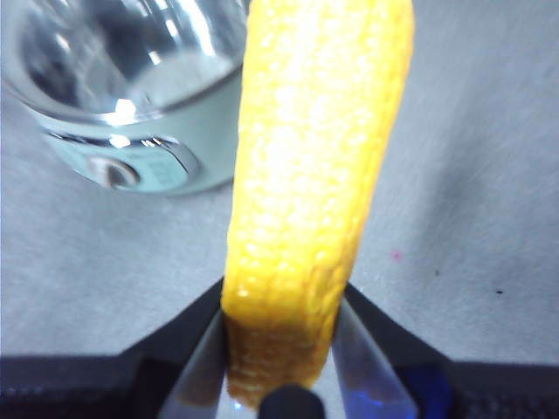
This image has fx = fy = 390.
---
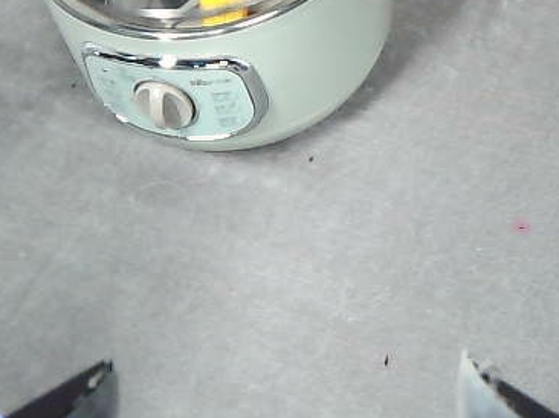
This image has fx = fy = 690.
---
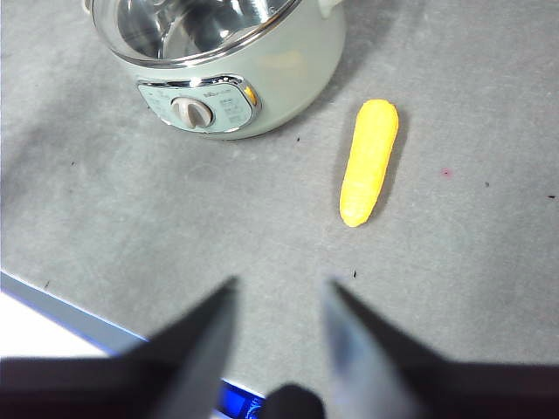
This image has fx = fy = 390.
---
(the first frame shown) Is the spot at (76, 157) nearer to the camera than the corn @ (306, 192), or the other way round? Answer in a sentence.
Between the corn @ (306, 192) and the spot at (76, 157), the one closer to the camera is the corn @ (306, 192).
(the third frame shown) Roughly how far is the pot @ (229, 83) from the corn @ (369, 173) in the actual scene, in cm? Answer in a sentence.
The distance of the pot @ (229, 83) from the corn @ (369, 173) is about 15.1 centimeters.
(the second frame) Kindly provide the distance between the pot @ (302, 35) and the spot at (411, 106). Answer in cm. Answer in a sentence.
The pot @ (302, 35) and the spot at (411, 106) are 13.0 centimeters apart.
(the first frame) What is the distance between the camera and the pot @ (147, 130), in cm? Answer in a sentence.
The z-distance from the camera to the pot @ (147, 130) is 27.6 centimeters.
